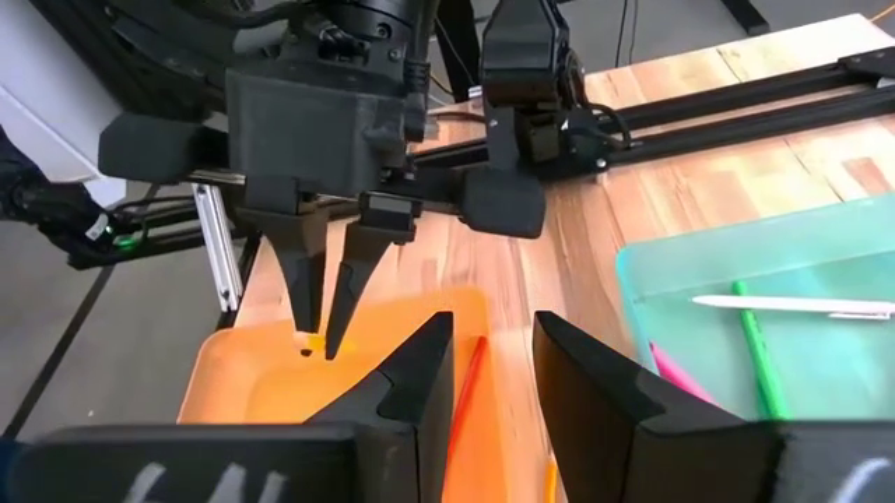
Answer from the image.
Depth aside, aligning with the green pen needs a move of 0.213 metres right and 0.143 metres down.
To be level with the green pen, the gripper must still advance 0.178 metres.
